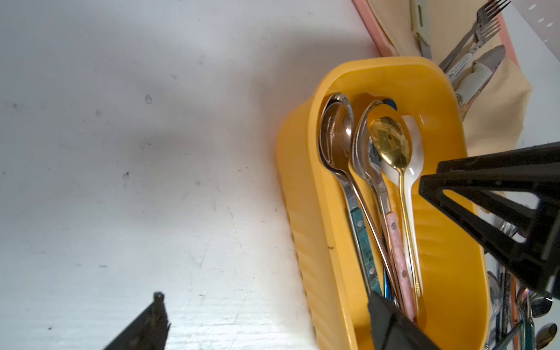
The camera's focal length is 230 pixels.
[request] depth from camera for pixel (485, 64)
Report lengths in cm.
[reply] approximately 35.5 centimeters
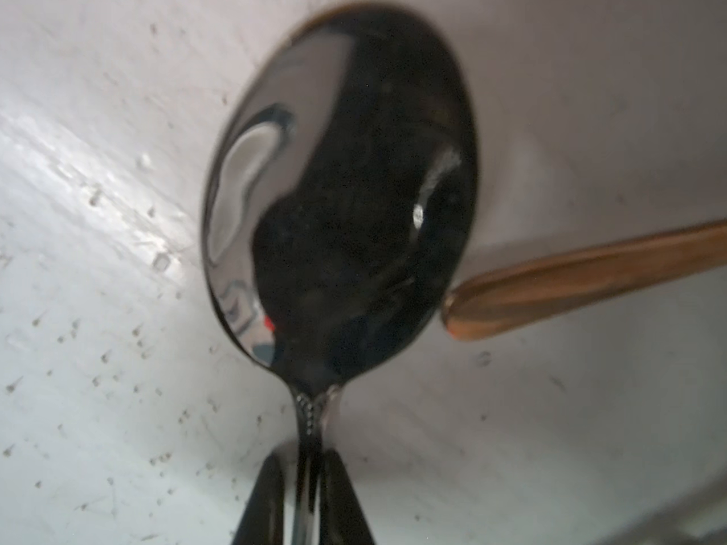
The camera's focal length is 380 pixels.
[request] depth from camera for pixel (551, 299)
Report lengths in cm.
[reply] approximately 7.9 centimeters
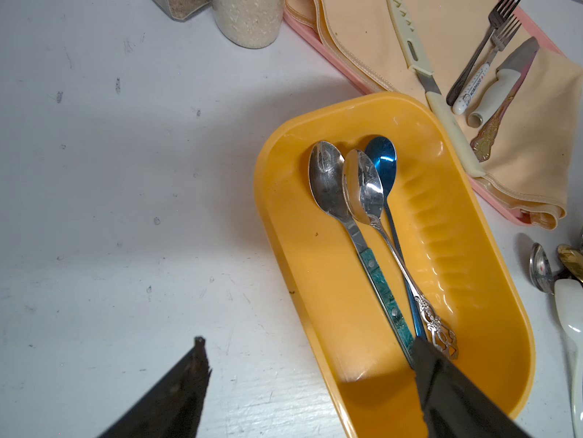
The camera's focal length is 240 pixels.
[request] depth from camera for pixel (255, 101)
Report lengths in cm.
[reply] approximately 23.0 centimeters
